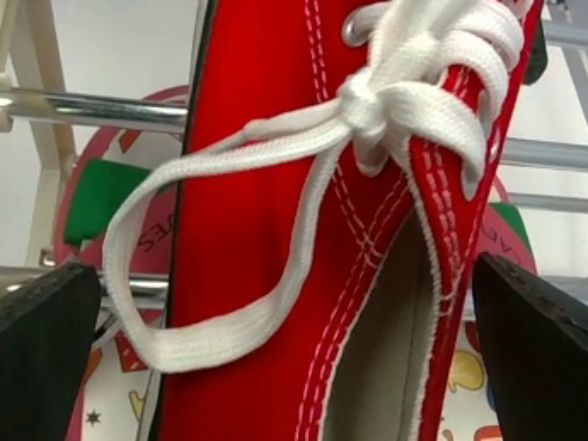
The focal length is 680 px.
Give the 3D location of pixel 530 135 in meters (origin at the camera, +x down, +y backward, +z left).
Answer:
(-0.089, -0.693, -0.247)

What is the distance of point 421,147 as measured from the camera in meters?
0.129

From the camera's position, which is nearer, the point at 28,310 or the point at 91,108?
the point at 28,310

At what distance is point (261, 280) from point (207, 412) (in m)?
0.031

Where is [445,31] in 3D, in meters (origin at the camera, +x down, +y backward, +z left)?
(-0.038, -0.132, -0.030)

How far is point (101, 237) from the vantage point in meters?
0.311

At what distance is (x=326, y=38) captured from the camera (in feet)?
0.535

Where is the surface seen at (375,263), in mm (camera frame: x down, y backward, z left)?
(9, -147, -18)

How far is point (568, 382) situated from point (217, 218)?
0.082 meters

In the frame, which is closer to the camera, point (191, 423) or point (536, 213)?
point (191, 423)

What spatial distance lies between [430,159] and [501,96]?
26 mm

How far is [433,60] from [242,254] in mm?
58

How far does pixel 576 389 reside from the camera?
9.3cm

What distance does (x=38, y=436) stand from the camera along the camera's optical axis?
0.388ft

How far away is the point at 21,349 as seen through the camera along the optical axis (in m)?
0.111

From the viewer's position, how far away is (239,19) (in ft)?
0.540

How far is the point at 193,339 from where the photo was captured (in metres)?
0.144

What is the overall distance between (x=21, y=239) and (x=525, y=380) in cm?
49.8

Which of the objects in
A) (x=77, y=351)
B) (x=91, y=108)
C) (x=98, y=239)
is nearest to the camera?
(x=77, y=351)

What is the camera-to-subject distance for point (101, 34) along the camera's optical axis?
0.629m

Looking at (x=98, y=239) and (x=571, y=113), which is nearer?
(x=98, y=239)

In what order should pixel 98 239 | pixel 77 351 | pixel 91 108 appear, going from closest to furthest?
pixel 77 351 → pixel 91 108 → pixel 98 239
